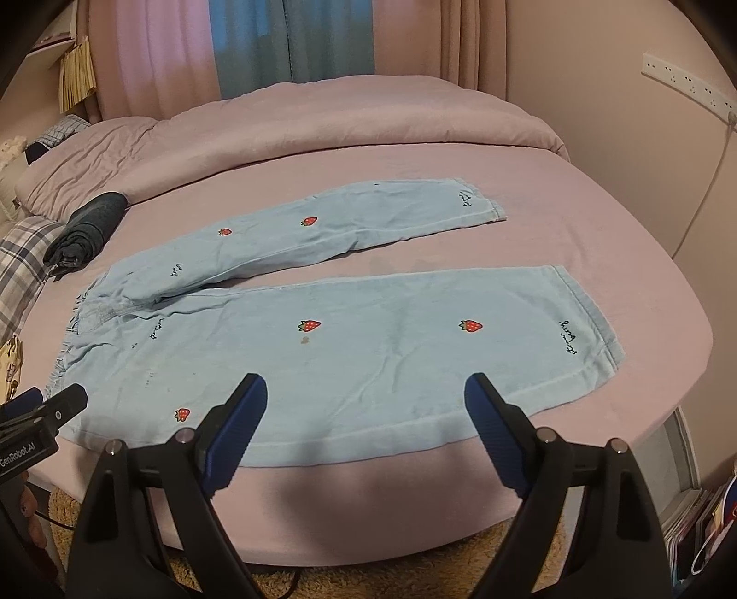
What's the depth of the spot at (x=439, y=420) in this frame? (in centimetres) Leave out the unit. 18.7
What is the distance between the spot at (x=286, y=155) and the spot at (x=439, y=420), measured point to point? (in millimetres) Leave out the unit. 603
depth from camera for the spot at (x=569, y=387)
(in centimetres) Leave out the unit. 18.9
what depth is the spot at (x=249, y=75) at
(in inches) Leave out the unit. 37.2
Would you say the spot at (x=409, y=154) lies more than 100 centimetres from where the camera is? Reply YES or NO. NO
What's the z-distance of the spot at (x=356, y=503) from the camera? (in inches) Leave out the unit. 6.0
